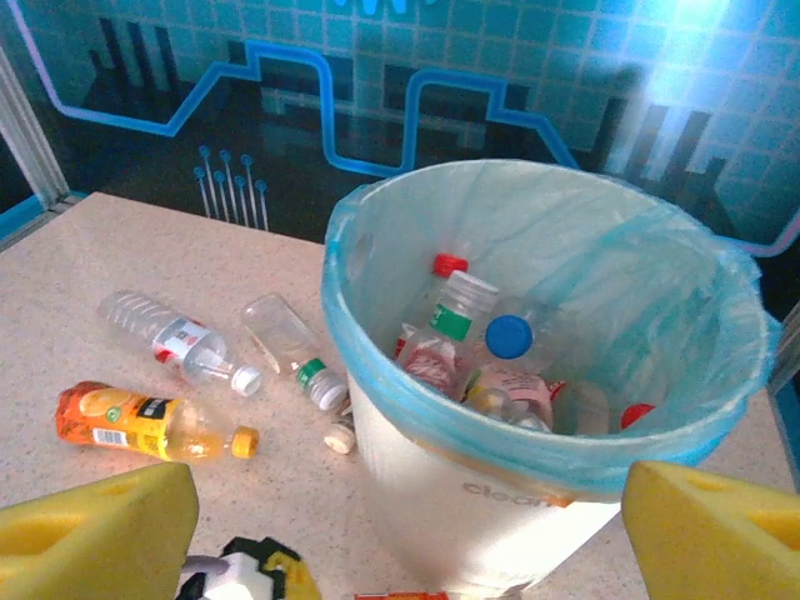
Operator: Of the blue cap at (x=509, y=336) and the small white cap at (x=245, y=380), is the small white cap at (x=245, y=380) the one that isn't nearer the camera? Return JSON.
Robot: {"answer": "yes"}
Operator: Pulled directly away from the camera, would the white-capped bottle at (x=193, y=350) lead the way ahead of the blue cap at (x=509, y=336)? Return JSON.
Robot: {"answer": "yes"}
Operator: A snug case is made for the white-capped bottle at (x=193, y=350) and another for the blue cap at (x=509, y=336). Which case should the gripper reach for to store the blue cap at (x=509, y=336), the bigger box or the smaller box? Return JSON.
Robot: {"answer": "the smaller box"}
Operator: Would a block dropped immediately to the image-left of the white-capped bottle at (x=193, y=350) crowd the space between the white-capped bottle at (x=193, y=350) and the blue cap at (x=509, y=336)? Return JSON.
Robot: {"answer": "no"}
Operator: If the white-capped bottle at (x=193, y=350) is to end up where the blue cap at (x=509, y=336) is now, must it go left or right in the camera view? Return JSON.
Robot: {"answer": "right"}
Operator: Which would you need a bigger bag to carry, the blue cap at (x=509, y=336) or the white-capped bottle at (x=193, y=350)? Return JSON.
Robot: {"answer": "the white-capped bottle"}
